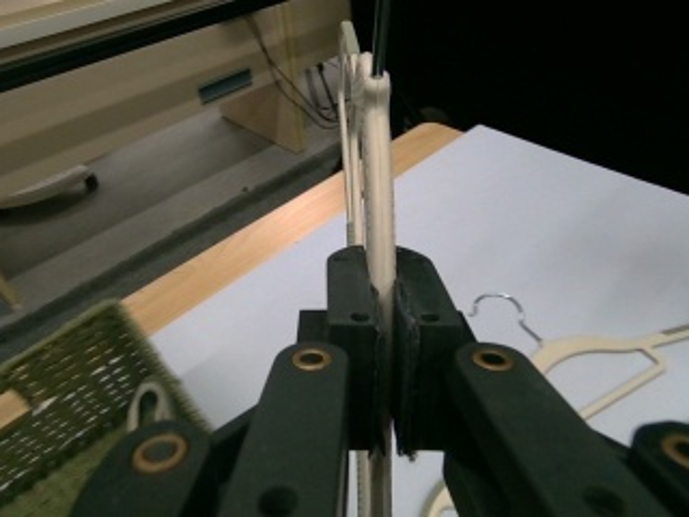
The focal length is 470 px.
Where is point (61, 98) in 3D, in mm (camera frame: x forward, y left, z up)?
(1243, 775, 439)

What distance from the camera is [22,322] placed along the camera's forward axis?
4.346 feet

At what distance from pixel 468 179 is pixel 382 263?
1.964 feet

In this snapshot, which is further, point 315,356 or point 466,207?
point 466,207

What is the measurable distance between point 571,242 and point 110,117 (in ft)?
4.313

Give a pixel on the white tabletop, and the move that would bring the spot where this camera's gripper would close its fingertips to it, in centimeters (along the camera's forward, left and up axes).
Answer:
(563, 216), offset (47.3, -26.5, 6.0)

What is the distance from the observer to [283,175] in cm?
181.4

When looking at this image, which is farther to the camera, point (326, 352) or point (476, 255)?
point (476, 255)

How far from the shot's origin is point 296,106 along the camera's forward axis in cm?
180.2

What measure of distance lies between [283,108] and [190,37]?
0.493m

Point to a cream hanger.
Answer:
[377, 162]

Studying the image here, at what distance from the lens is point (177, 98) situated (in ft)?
4.822

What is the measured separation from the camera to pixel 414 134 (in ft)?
2.606

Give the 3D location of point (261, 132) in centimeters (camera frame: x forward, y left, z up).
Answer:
(203.7, 36.5, 55.3)

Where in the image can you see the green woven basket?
(74, 378)

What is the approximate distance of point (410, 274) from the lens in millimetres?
96

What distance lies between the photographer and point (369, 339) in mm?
79

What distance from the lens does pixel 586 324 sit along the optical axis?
465mm

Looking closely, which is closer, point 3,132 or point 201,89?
point 3,132
